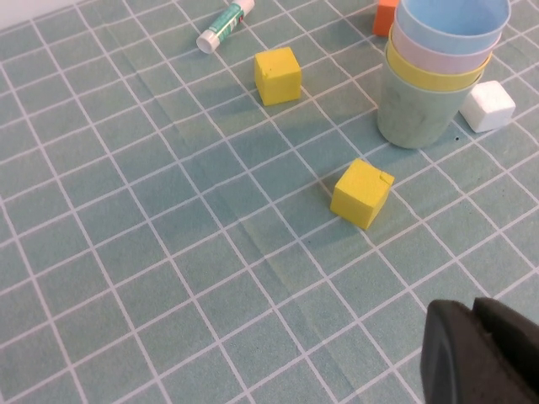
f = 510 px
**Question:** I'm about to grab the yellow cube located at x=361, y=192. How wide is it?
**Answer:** I'd put it at 3.9 cm.

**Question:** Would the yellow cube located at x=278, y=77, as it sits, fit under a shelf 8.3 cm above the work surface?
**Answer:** yes

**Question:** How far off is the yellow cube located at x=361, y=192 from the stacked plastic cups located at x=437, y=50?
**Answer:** I'd say 11.3 cm.

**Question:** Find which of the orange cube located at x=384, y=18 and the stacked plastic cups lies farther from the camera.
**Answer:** The orange cube is farther.

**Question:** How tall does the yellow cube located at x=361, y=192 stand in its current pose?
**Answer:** It's 3.6 cm tall.

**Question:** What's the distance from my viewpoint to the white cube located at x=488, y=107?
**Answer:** I'd estimate 45.3 cm.

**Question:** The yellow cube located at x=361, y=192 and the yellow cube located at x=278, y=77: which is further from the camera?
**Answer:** The yellow cube located at x=278, y=77 sits farther back.

